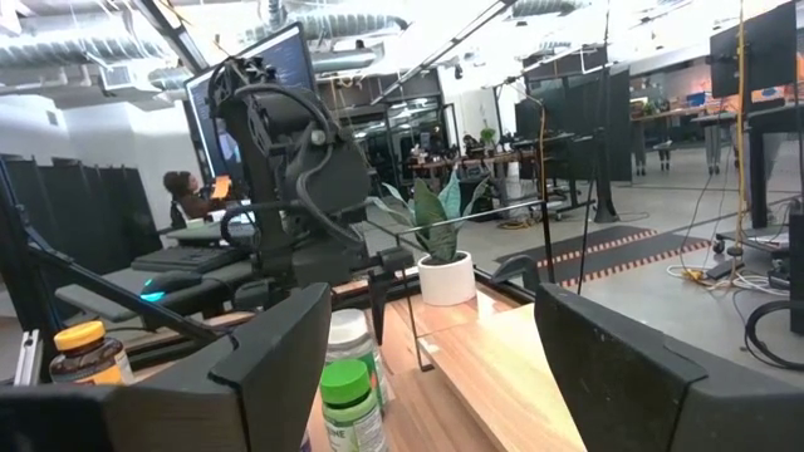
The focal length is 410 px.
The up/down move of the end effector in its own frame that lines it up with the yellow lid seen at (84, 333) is 15.3 centimeters down.
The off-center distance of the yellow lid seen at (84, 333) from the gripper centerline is 28.5 centimeters to the left.
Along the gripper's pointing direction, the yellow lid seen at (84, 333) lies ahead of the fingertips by 20.2 centimeters.
